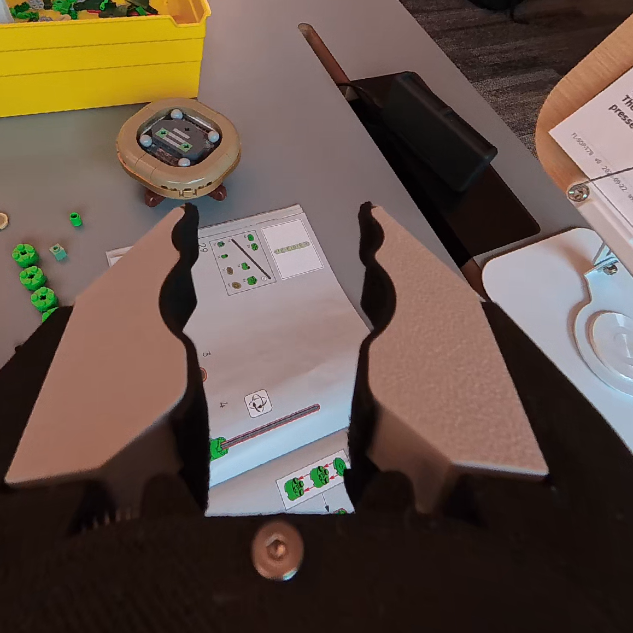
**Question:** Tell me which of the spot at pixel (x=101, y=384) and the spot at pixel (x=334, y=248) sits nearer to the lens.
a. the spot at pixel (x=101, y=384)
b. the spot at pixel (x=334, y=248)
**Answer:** a

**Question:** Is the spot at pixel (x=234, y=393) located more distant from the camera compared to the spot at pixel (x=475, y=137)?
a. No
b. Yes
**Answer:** a

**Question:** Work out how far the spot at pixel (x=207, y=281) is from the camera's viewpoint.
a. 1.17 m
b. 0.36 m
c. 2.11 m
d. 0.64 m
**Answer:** b

